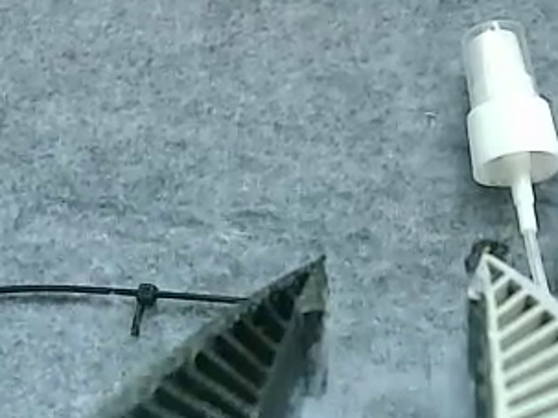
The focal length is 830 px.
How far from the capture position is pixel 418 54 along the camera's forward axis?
239 millimetres

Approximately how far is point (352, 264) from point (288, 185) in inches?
1.17

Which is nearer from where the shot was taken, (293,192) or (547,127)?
(547,127)

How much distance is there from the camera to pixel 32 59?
264 mm

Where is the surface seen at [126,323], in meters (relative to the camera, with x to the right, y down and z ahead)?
(-0.040, 0.030, 0.228)

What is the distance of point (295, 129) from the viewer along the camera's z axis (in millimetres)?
238

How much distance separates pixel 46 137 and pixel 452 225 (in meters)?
0.122

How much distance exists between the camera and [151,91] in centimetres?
25.2

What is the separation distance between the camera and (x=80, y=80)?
0.847ft

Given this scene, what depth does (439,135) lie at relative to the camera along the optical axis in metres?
0.229

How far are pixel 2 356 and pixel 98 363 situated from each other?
2.7cm

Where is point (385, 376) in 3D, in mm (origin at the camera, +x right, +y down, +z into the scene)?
(27, 42, 208)

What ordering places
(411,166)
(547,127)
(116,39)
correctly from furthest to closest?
(116,39)
(411,166)
(547,127)

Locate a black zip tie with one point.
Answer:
[146, 293]

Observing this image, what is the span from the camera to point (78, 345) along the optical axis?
22.8cm

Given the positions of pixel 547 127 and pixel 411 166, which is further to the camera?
pixel 411 166

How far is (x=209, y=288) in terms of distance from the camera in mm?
226

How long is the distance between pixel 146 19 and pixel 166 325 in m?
0.098
